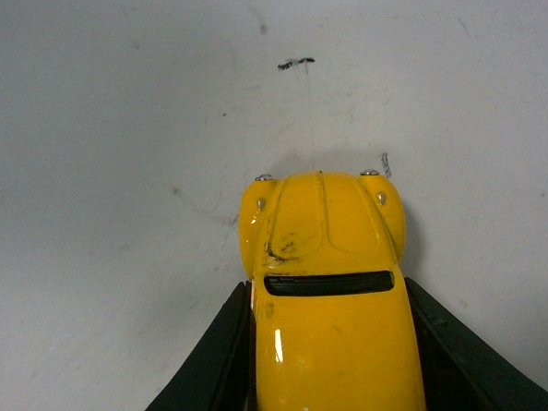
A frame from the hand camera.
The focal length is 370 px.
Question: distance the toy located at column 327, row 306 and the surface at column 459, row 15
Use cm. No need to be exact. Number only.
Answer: 14

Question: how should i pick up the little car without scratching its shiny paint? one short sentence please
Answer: grip it gently by both sides with soft pads and lift it straight up instead of dragging it.

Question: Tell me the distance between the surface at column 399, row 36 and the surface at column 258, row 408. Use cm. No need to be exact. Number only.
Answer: 15

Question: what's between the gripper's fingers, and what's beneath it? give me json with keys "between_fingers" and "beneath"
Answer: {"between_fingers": "yellow toy car", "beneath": "pale grey surface"}

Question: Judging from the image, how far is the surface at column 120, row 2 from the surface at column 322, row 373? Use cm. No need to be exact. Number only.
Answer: 17

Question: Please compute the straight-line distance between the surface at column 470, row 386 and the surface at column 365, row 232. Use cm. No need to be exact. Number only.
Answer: 4

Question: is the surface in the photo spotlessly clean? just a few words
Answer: no, it has marks

